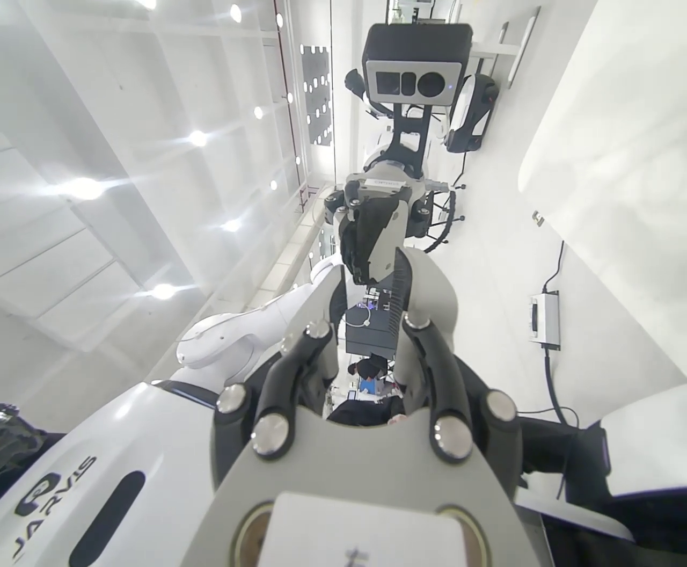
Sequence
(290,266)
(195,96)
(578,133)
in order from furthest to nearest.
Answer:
(290,266)
(195,96)
(578,133)

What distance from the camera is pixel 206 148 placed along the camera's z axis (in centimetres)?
426.3

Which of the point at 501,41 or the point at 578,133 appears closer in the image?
the point at 578,133

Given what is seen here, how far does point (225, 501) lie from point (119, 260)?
194.12 inches

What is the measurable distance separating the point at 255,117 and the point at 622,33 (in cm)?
617.8

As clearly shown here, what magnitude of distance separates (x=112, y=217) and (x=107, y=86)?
164.9 centimetres

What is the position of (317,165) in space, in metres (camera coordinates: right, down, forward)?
(-1.366, -2.922, 6.951)

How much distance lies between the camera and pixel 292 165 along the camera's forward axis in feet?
21.13

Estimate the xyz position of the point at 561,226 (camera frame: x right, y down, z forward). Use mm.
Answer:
(262, -52, 317)

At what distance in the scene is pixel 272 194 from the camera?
5.91m

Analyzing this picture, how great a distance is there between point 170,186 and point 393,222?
499.2 cm

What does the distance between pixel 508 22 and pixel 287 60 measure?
5121mm

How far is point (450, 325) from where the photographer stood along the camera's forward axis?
91 millimetres

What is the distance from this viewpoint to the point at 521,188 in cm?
42.3

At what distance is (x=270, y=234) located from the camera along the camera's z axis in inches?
237.65

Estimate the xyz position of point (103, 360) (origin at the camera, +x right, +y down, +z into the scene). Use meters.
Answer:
(-3.811, 1.386, 3.494)

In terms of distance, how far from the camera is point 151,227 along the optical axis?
3.77 m

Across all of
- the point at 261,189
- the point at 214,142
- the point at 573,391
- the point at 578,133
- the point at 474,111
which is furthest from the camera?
the point at 261,189

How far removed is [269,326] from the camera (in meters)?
0.46

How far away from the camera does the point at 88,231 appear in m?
3.18

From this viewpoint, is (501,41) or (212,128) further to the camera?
(212,128)

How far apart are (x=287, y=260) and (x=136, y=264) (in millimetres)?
3014

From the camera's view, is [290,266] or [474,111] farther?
[290,266]
